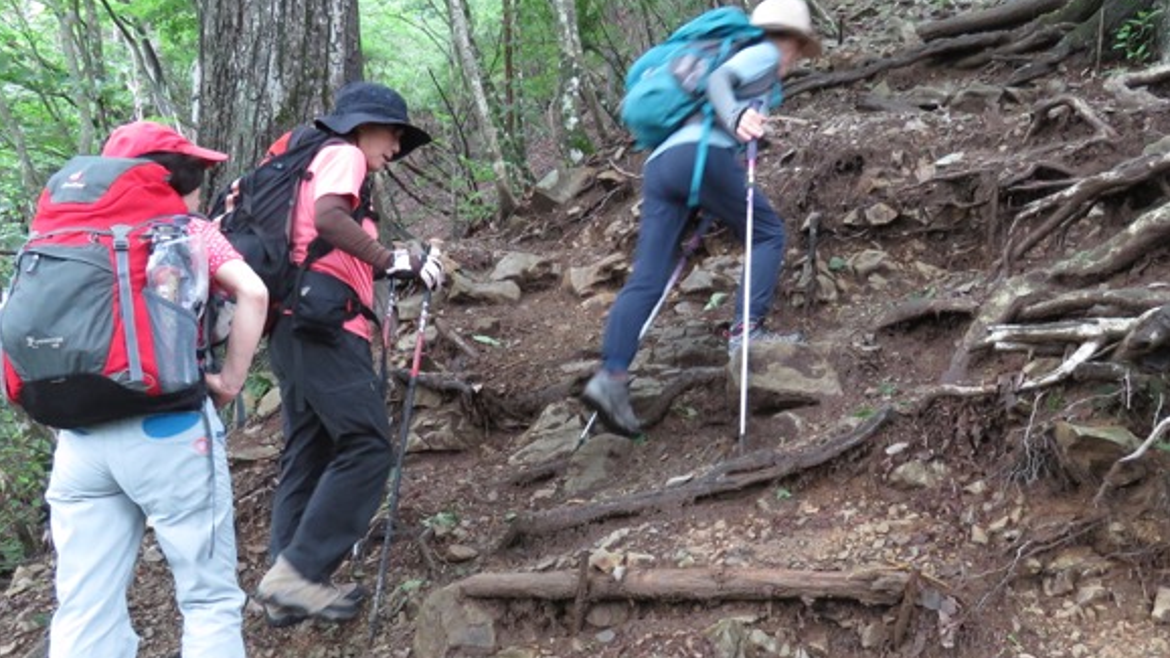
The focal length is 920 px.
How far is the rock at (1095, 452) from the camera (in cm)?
371.5
